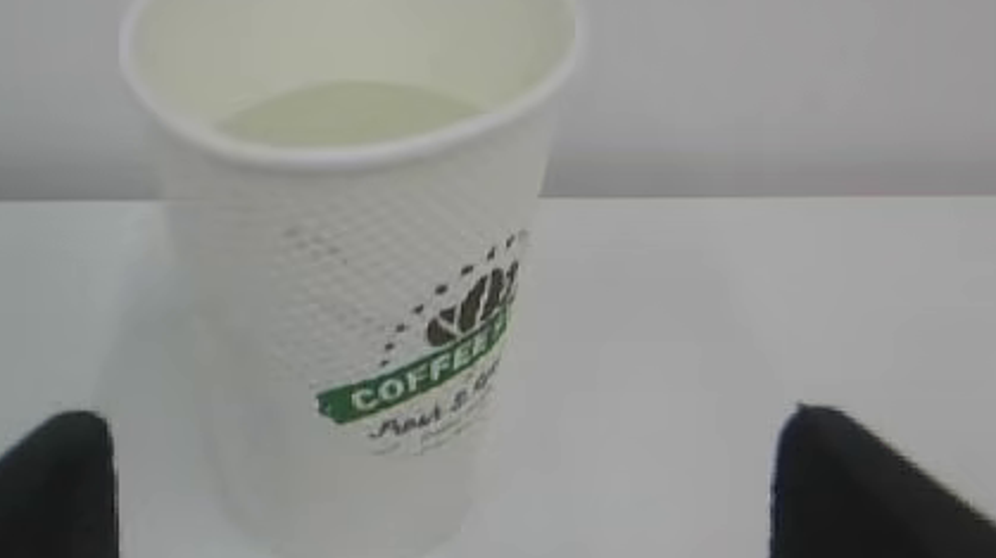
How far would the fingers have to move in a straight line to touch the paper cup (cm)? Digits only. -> 7.1
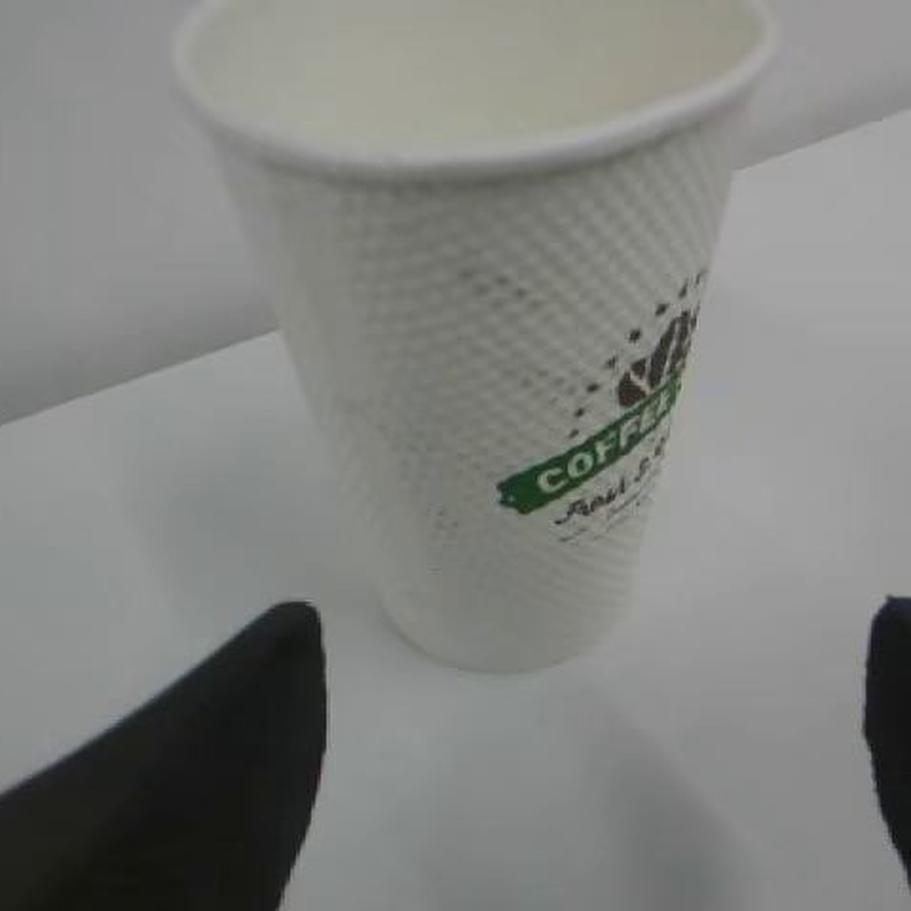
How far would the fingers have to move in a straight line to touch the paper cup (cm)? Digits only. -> 6.2
